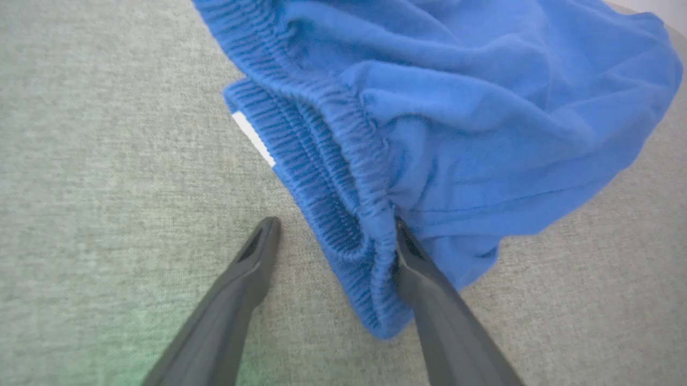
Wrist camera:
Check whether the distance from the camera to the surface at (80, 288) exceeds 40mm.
yes
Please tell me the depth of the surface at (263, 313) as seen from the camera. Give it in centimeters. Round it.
roughly 8cm
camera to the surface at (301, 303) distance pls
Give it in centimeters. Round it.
roughly 9cm
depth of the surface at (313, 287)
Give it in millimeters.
roughly 90mm
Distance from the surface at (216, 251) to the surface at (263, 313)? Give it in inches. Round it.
roughly 1in
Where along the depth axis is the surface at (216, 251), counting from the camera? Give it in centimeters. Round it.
roughly 9cm
